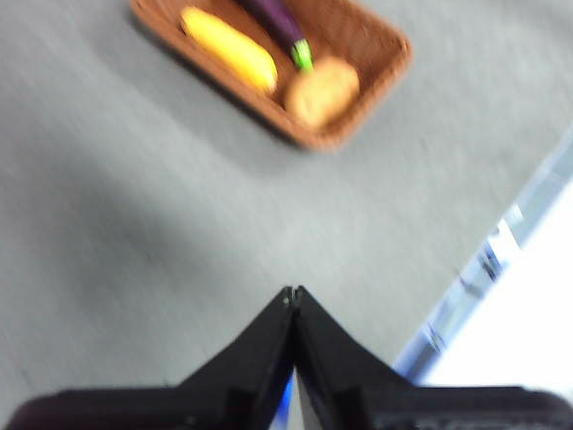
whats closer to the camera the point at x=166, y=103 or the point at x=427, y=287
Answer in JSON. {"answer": "point at x=427, y=287"}
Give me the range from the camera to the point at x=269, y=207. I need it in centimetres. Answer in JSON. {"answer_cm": 49.6}
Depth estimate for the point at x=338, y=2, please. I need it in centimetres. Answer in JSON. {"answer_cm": 51.7}
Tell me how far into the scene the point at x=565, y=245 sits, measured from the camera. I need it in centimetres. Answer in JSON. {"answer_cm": 53.6}
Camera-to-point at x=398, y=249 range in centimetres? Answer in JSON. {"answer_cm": 48.7}
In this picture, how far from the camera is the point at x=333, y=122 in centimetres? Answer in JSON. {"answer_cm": 49.8}
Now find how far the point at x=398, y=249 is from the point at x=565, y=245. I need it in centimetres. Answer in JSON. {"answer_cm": 22.0}
